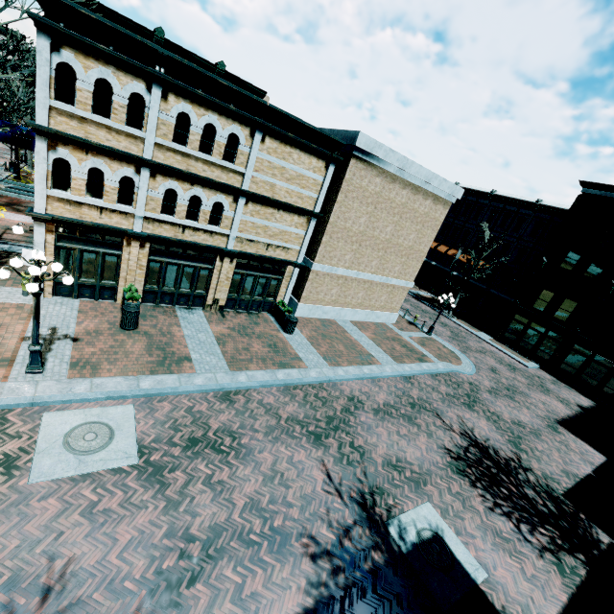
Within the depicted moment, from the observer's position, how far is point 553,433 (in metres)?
16.7

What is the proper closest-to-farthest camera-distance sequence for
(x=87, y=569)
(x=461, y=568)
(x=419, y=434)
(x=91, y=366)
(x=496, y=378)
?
(x=87, y=569) → (x=461, y=568) → (x=91, y=366) → (x=419, y=434) → (x=496, y=378)

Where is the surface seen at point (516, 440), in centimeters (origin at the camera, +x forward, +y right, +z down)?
(1468, 1002, 640)

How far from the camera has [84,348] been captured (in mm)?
10422

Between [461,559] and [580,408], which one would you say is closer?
[461,559]

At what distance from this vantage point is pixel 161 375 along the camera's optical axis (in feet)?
34.3

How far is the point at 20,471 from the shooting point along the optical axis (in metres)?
6.65

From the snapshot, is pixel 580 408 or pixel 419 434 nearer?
pixel 419 434

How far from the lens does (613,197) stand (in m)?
24.0

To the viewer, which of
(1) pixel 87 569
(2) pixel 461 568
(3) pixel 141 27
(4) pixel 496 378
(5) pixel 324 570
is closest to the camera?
(1) pixel 87 569

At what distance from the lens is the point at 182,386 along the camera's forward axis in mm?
10328

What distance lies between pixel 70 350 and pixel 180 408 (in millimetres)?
4204

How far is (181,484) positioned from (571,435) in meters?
20.5

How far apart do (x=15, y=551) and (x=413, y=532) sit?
8860mm

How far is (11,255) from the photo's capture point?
46.6 ft

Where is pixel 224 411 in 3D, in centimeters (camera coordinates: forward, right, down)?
(1016, -275, 344)

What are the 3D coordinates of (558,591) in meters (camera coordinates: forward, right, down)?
(8.36, 6.86, 7.75)

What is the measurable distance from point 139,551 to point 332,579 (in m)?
4.12

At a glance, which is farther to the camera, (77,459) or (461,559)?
(461,559)

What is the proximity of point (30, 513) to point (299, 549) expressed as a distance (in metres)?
5.62

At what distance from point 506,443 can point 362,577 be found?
10627mm

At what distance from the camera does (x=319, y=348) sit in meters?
16.1

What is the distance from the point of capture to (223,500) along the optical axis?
24.7ft
